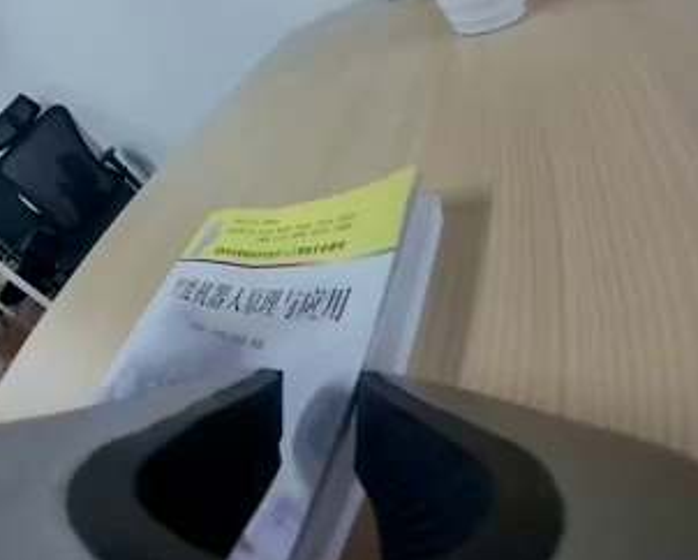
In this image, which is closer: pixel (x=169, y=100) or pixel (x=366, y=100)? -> pixel (x=366, y=100)
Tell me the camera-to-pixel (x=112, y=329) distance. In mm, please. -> ~271mm
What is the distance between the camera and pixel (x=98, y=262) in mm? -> ~383mm
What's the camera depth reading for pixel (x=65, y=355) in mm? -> ~288mm
